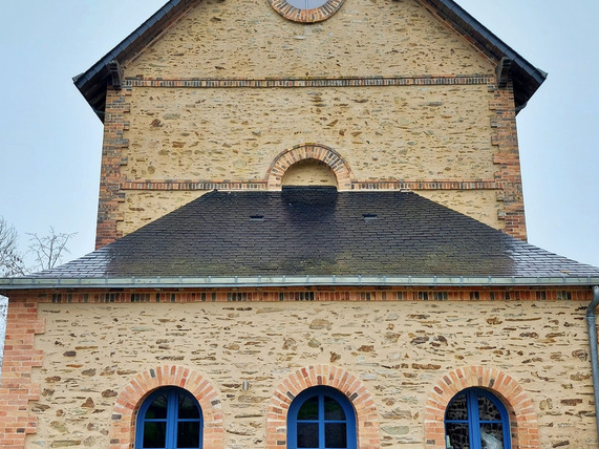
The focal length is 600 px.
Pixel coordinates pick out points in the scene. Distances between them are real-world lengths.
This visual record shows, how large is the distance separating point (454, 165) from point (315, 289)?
421 centimetres

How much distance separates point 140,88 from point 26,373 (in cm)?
550

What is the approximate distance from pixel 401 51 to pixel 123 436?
794 centimetres

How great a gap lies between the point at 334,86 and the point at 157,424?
21.4 ft

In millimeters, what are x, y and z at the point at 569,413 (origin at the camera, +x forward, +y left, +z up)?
(7384, -3258, -2289)

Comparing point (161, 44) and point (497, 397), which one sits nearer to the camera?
point (497, 397)

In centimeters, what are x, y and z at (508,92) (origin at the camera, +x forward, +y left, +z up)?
(1081, -370, 234)

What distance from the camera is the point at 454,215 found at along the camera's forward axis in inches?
381

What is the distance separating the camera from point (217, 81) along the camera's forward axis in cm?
1085

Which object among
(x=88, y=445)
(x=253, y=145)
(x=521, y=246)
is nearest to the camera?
(x=88, y=445)

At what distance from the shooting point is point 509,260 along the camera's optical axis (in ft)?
26.4

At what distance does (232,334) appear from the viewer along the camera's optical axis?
761cm

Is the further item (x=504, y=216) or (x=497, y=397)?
(x=504, y=216)

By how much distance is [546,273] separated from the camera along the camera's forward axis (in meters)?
7.59

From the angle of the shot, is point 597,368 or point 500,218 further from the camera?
point 500,218

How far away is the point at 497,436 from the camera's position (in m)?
7.59

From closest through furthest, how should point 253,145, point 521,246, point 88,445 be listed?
point 88,445 < point 521,246 < point 253,145

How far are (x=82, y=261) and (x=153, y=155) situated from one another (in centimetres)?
292

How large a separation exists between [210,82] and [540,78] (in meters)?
5.81

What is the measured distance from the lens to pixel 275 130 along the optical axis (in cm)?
1073

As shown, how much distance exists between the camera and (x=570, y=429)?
7341 millimetres

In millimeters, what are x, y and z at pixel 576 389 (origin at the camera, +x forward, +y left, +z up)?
(7446, -3374, -2014)

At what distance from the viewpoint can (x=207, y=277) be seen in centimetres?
737
